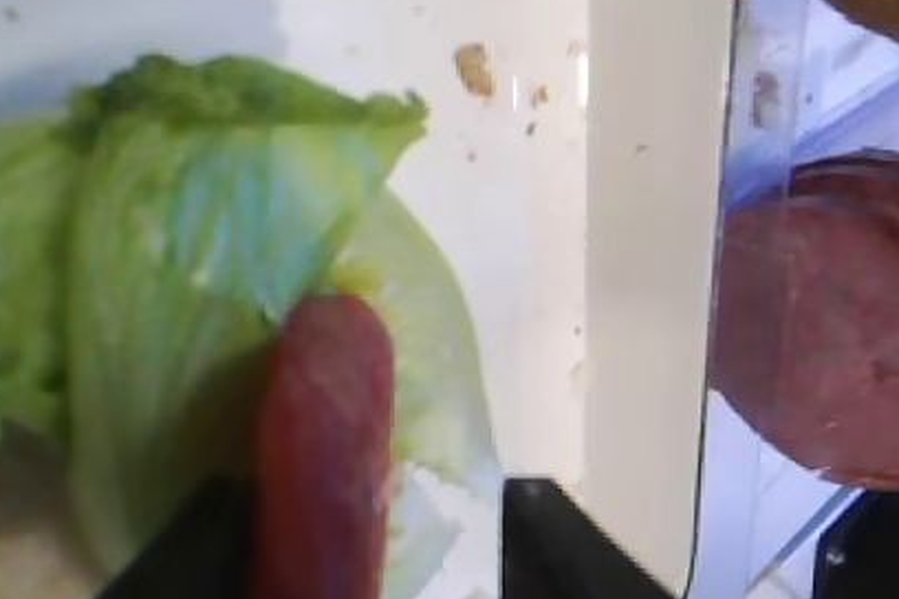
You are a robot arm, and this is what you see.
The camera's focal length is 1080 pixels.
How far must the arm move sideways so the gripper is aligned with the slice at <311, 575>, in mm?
left: 7 mm

